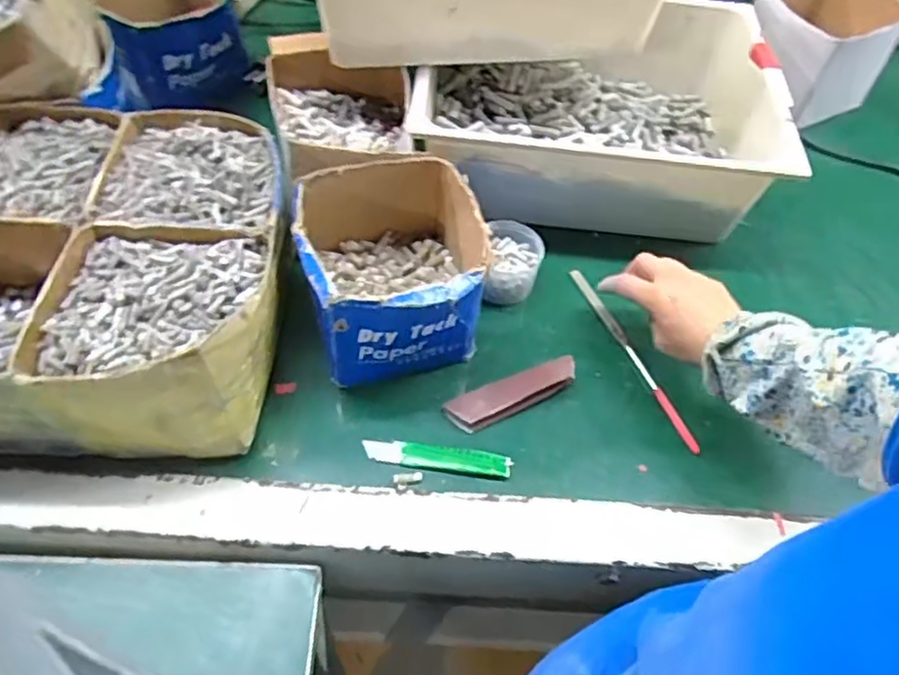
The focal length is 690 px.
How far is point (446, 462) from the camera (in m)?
0.544
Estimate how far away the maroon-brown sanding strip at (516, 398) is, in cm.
57.5
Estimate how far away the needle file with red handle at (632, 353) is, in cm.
61.9
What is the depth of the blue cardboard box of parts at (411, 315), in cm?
58.2
